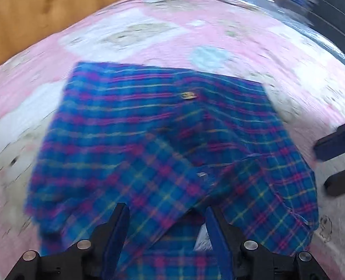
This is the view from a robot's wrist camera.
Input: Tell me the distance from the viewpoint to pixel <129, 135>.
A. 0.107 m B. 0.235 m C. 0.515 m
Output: B
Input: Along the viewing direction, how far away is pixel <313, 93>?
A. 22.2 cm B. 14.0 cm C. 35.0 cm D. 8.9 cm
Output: C
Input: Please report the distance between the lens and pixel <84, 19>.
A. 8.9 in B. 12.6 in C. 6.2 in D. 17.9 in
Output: D
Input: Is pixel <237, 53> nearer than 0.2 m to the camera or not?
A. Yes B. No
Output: B
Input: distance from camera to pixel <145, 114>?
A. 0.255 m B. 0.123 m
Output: A
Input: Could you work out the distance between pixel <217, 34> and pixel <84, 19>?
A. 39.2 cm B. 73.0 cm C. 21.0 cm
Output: A
